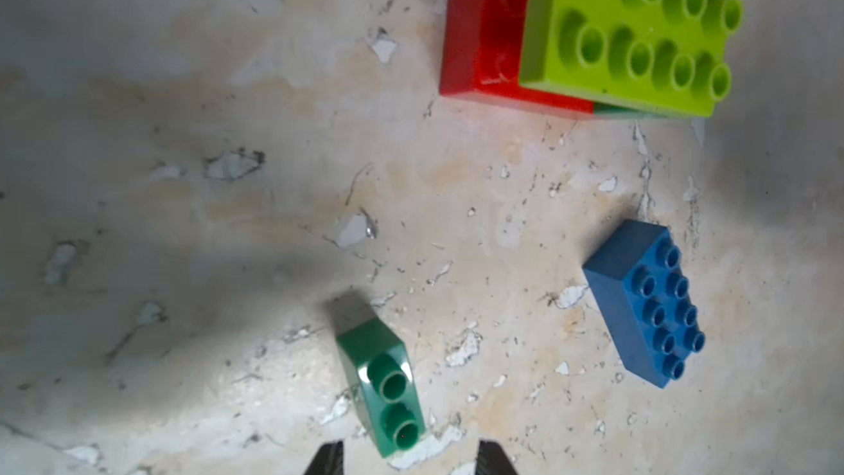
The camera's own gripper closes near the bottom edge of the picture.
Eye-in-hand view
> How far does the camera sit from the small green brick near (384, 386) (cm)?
Approximately 12.0 cm
